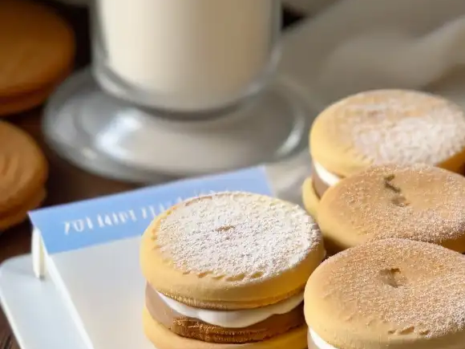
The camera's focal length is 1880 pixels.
Input: How far into the scene is the alfajor cookie located at (402, 335), counting from the camera in inches? Tell me briefly.
Output: Somewhere near 21.7 inches.
Input: What's the distance to the golden brown cookie top located at (403, 301) from the camera position in inches? Tell me briefly.
Output: Close to 22.3 inches.
Input: Report the depth value at the glass base. Answer in inches. Tell me briefly.
Output: I'd say 29.0 inches.
Input: What's the distance from my viewpoint to the surface at (280, 306) in inches? Tell me briefly.
Output: The depth is 23.2 inches.
Input: Is the surface at (333, 75) less than 10 inches away from where the picture was taken? Answer yes or no.
Output: no
Input: camera to the surface at (83, 256) distance pls
Answer in inches. Tell me briefly.
Output: I'd estimate 25.2 inches.
